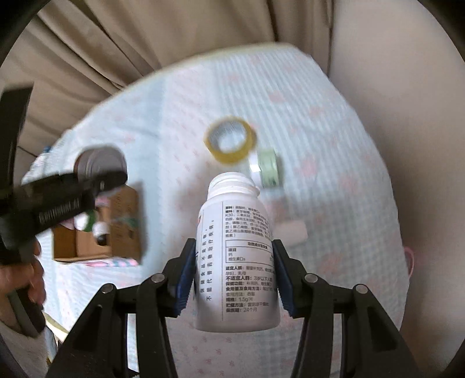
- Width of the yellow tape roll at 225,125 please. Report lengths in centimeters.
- It's about 9.5 cm across.
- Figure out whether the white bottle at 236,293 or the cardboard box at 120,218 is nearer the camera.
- Going with the white bottle.
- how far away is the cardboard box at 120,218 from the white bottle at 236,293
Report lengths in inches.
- 12.9 in or so.
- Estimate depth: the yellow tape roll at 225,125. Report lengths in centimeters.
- Looks like 36.4 cm.
